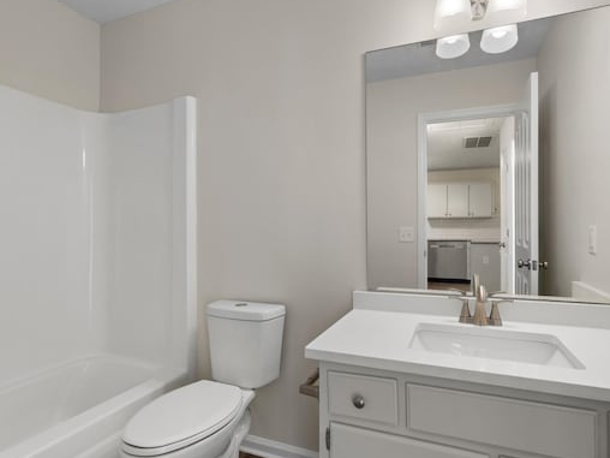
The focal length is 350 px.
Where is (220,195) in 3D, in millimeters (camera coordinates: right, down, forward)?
(-452, -184, 1946)

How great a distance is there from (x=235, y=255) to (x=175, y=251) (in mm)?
351

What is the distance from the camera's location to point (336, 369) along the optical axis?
43.2 inches

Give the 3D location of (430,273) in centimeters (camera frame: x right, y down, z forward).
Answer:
(55, 19, 151)

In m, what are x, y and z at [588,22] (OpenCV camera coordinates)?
(1.03, -0.75, 1.20)

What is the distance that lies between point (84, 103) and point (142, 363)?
1614mm

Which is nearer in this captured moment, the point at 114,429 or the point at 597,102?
the point at 597,102

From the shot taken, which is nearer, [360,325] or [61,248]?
[360,325]

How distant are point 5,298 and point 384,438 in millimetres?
1844

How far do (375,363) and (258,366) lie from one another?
0.82 meters

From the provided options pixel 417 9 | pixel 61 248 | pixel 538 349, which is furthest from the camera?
pixel 61 248

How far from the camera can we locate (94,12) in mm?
2207

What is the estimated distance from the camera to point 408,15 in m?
1.50

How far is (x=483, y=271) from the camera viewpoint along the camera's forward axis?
142 centimetres

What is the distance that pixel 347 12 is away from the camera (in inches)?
63.5

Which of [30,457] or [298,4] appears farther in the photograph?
[298,4]

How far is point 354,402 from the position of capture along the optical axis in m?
1.07

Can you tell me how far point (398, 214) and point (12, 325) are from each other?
1.92 metres

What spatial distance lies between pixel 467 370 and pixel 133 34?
2509 mm

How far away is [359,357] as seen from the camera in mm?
1039

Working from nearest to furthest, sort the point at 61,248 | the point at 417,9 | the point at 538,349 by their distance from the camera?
the point at 538,349
the point at 417,9
the point at 61,248

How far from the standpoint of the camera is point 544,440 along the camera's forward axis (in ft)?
2.82

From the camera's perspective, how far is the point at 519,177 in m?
1.35
